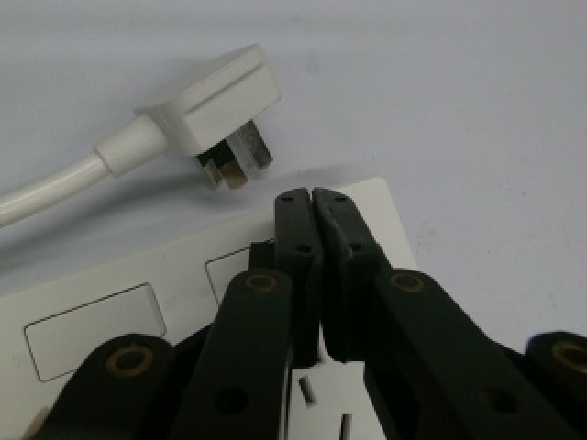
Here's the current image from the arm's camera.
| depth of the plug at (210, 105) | 10.2cm |
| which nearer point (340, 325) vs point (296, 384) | Point (340, 325) |
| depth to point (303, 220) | 8.9cm |
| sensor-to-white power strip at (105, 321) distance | 9.4cm |
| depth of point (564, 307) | 17.3cm |
